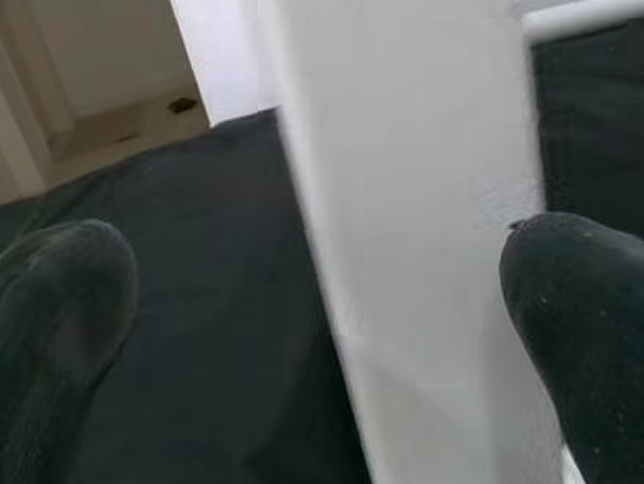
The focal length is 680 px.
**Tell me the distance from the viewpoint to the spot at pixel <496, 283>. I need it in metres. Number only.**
0.115

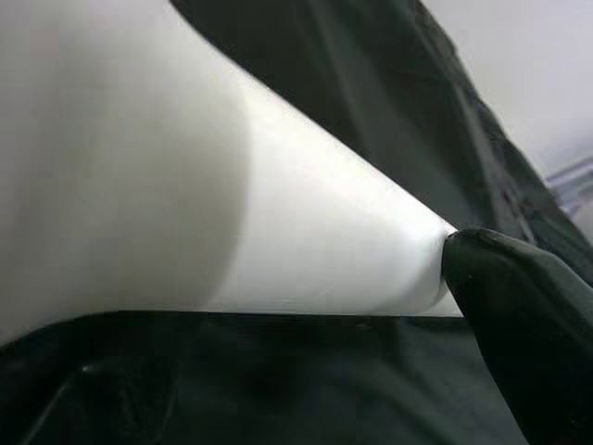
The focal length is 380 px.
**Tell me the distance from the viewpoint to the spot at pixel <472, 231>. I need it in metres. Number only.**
0.088

